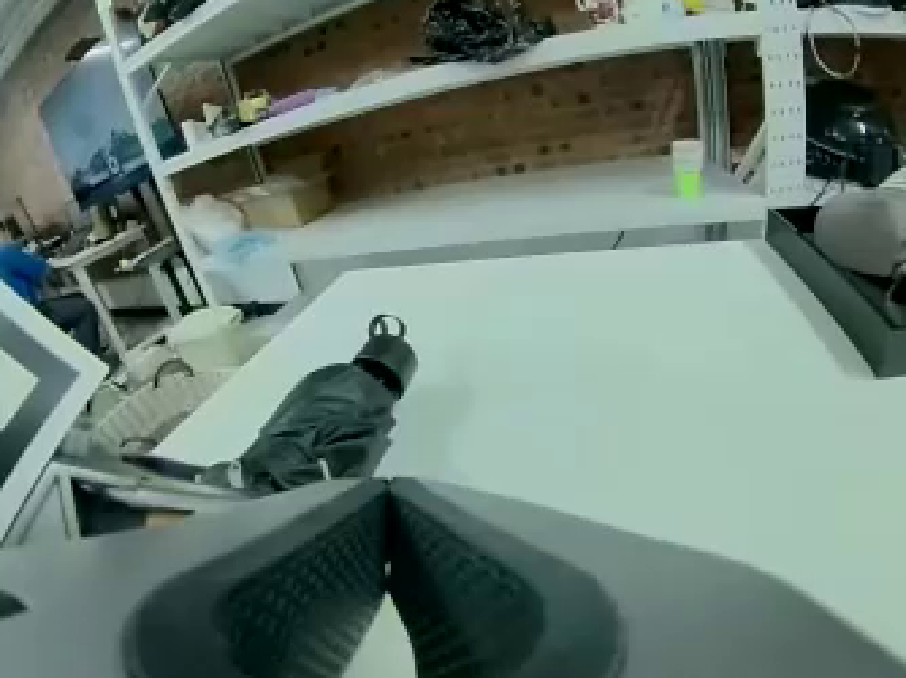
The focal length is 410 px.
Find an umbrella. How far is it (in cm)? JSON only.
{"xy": [321, 413], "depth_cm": 19.5}
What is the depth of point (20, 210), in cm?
326.8
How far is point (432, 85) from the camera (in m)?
0.948
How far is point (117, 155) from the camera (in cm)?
171.9
